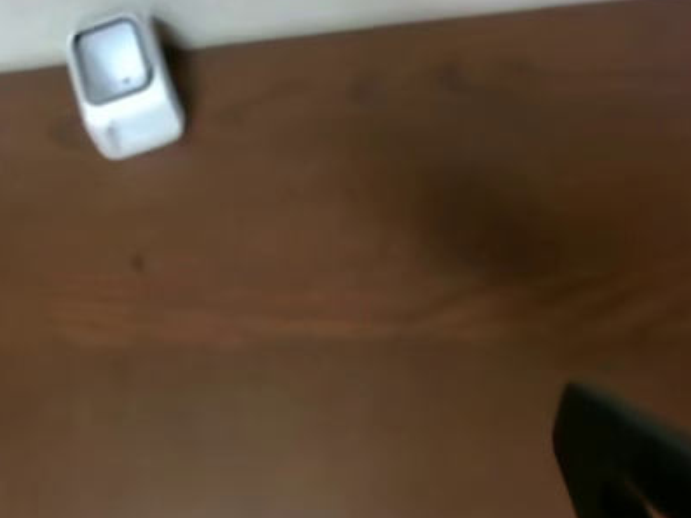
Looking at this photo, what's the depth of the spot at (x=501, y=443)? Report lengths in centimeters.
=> The depth is 44.3 cm.
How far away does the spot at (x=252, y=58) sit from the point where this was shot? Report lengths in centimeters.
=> Close to 60.9 cm.
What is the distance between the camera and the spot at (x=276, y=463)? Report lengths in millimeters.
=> It's about 441 mm away.
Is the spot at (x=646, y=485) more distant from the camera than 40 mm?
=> yes
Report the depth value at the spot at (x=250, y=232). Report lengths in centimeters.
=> It's roughly 52.1 cm from the lens.
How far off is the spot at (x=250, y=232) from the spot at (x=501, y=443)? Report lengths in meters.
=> roughly 0.269 m
